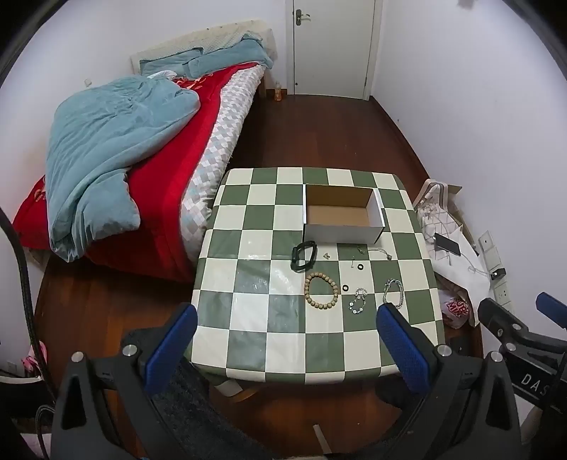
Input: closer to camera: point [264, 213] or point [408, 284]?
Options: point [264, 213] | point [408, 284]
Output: point [408, 284]
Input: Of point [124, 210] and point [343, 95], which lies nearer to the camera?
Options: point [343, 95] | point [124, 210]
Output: point [124, 210]
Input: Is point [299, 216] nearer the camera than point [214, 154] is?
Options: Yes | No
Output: Yes
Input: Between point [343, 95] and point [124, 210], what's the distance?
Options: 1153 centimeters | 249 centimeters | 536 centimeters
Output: 249 centimeters
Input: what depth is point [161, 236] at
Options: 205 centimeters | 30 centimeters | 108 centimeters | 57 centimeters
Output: 57 centimeters
